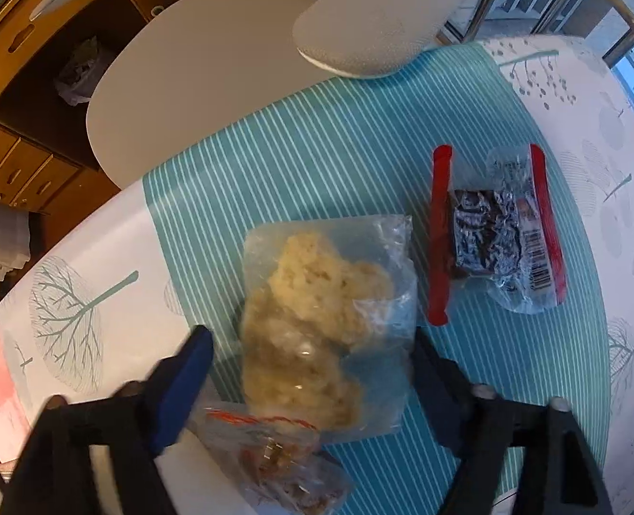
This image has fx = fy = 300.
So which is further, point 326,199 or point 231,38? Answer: point 231,38
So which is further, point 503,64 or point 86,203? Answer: point 86,203
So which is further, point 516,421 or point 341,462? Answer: point 341,462
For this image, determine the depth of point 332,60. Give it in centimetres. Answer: 11.5 centimetres
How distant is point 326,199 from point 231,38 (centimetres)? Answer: 41.2 centimetres
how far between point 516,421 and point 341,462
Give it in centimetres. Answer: 9.7 centimetres
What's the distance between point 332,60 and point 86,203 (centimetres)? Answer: 113.1 centimetres
